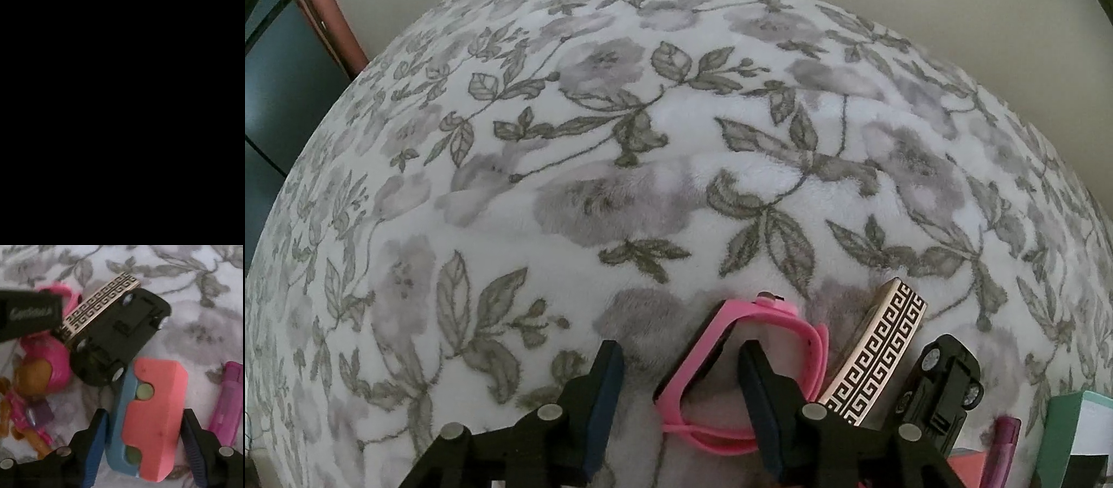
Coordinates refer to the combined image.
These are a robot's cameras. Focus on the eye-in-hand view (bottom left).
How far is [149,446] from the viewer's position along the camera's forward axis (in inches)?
3.93

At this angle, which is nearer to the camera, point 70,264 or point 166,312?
point 166,312

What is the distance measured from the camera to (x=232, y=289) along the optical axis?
0.477ft

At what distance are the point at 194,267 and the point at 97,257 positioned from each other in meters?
0.10

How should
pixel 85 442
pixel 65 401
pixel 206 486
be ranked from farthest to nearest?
pixel 65 401 → pixel 85 442 → pixel 206 486

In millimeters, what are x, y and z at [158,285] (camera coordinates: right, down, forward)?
(31, -69, 158)

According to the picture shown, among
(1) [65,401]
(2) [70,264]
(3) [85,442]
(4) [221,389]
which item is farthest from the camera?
(2) [70,264]

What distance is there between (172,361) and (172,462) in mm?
58

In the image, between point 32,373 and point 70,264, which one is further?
point 70,264

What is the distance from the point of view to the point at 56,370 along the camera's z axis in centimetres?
11.3

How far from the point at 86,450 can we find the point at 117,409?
1.52 inches

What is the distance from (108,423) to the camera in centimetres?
11.6

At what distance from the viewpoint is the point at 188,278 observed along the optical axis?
0.510 feet

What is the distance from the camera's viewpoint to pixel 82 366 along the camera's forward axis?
0.12m

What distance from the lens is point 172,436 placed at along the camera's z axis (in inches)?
4.02

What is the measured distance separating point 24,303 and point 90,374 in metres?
0.06

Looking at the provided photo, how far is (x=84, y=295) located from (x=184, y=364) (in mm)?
104

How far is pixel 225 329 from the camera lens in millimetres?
135

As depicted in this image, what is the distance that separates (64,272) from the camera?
0.602 ft

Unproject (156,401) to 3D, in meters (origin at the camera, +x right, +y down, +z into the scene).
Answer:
(0.019, 0.019, 0.106)

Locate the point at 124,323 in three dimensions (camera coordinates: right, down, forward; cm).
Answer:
(0.2, -2.6, 12.1)

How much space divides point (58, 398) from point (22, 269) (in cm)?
17.0
